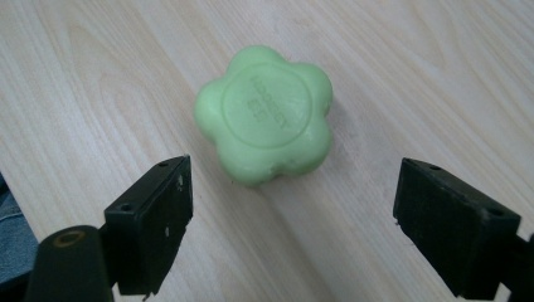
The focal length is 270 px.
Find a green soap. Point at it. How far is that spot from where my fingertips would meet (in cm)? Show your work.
Where the fingertips would meet: pixel (288, 166), depth ≈ 11.2 cm
Green soap: pixel (262, 106), depth ≈ 11.8 cm
Forward = object depth - fingertip depth = 11.8 - 11.2 = 0.6 cm
Right of the fingertips ≈ -1.1 cm
Down from the fingertips ≈ -2.6 cm
Distance = √(forward² + right² + down²) = √(0.6² + (-1.1)² + (-2.6)²) = 2.9 cm
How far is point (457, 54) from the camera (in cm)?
16.6
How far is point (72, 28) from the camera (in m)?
0.160
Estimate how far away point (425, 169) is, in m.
0.083
